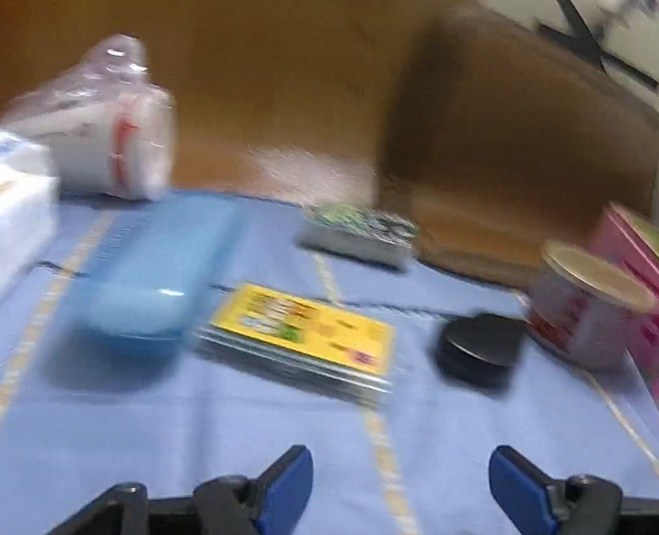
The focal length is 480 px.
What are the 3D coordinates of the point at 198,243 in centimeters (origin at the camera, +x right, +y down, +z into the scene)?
(-6.2, -1.3, 21.9)

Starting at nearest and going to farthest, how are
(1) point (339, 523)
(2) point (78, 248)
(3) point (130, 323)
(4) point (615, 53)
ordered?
(1) point (339, 523)
(3) point (130, 323)
(2) point (78, 248)
(4) point (615, 53)

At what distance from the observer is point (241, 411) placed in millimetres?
168

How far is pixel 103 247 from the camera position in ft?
0.858

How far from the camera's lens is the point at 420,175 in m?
0.453

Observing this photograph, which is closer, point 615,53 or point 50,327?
point 50,327

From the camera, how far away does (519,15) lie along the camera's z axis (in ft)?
1.389

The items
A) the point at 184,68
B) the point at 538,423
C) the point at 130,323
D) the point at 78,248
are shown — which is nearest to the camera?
the point at 130,323

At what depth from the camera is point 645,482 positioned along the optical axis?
6.67 inches

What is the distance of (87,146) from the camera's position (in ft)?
1.003

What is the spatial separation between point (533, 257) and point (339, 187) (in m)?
0.191

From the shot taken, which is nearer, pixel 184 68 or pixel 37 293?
pixel 37 293

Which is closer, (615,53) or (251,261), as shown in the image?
(251,261)

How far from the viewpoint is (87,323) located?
6.56 inches

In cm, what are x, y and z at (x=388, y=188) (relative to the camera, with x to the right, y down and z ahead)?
(5.4, -7.6, 45.1)

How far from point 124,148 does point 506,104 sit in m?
0.347

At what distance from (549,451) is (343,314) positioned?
0.376 feet

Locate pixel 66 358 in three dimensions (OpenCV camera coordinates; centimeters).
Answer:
(-10.9, 3.2, 17.1)

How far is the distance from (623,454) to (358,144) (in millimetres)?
361

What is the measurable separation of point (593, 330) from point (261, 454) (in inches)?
7.91

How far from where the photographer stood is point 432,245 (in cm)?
36.5

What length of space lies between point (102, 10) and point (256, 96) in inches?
6.88

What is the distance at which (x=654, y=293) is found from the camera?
0.905ft
